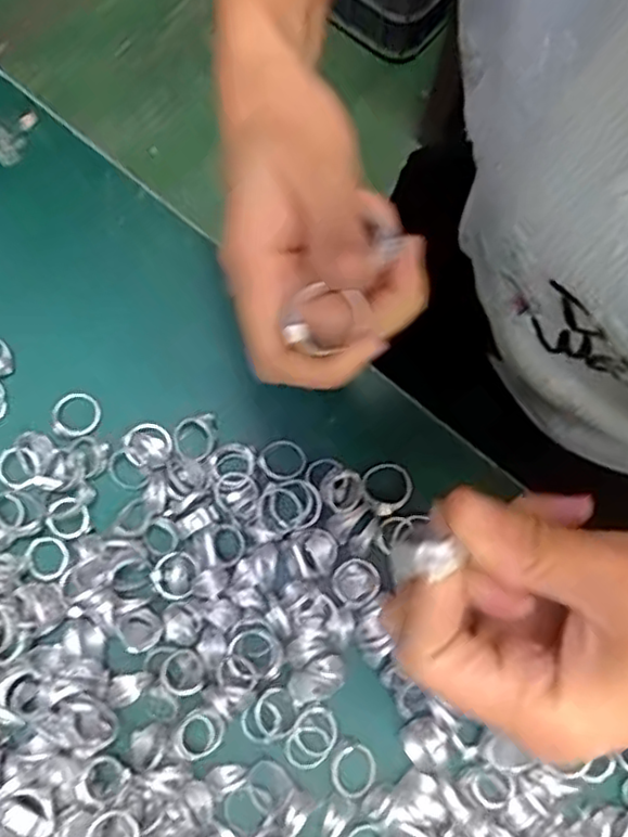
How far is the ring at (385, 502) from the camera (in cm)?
36.6
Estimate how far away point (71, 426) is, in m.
0.370
